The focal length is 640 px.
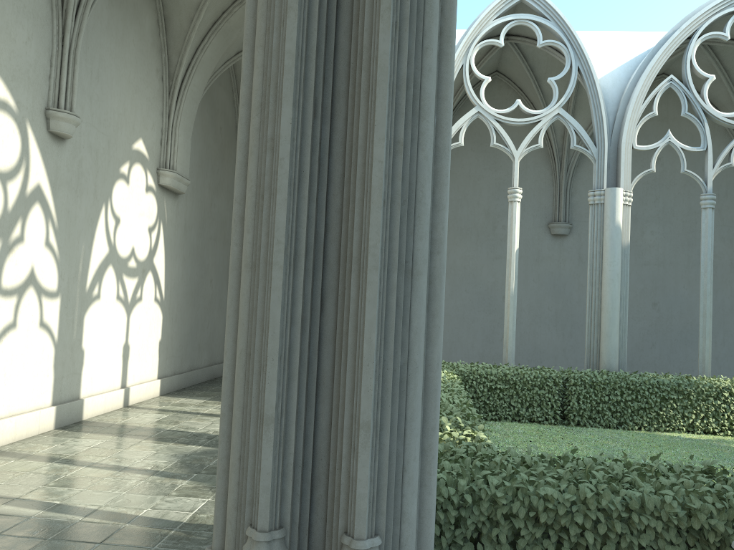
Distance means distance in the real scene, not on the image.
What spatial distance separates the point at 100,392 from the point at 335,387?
785cm

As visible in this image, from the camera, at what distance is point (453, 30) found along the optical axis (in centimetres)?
305

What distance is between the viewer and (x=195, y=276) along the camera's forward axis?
13320 mm

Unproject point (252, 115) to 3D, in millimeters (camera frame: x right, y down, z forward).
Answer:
(-541, -755, 3010)

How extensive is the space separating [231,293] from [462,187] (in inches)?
518

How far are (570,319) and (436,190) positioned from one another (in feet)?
43.2

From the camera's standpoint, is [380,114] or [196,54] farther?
[196,54]

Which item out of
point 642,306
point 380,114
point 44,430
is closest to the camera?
point 380,114

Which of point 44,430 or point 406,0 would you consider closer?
point 406,0

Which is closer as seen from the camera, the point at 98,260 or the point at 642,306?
the point at 98,260

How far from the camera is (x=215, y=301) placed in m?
14.7

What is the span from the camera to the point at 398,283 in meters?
2.81

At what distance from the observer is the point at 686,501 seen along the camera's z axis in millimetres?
3206

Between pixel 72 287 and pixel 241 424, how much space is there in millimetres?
6749

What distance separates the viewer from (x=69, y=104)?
8.10m

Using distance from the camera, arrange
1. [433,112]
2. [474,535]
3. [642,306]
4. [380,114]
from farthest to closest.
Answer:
[642,306] > [474,535] > [433,112] > [380,114]

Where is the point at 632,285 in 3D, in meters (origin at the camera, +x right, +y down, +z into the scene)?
(6.34, 0.25, 15.17)

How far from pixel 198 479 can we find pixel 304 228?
434 centimetres

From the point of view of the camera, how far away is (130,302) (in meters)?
10.4

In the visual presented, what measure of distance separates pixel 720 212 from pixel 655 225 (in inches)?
60.2

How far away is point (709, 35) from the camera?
11.3 metres

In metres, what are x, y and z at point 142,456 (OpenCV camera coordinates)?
(-2.50, 2.02, 7.08)

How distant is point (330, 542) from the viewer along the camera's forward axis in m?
2.82
